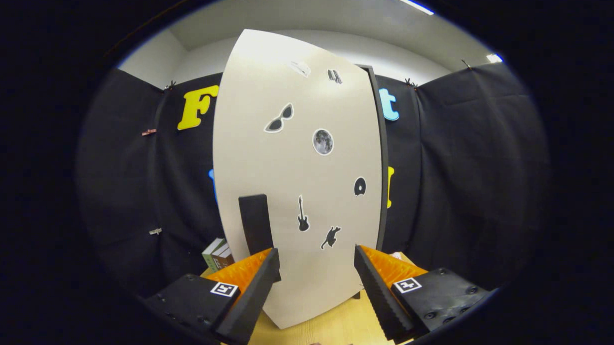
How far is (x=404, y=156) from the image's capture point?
1.004 metres

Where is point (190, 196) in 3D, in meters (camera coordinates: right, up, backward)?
(-0.616, -0.137, -0.700)

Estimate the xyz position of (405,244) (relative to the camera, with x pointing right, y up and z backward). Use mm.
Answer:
(805, -675, -1053)

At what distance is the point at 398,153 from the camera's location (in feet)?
3.296

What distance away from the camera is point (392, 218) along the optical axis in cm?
103.8

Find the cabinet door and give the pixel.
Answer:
(296, 192)

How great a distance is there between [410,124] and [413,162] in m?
0.332

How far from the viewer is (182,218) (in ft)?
2.243

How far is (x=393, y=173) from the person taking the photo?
1.010 metres

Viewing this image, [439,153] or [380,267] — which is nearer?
[380,267]

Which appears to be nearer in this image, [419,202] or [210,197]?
[210,197]

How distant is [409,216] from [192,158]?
1486 mm

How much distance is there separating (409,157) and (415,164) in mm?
75

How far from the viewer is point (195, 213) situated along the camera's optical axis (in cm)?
69.8

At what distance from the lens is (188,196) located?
69.6 centimetres

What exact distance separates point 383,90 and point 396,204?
96.4 cm

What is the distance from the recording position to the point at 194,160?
2.315 ft
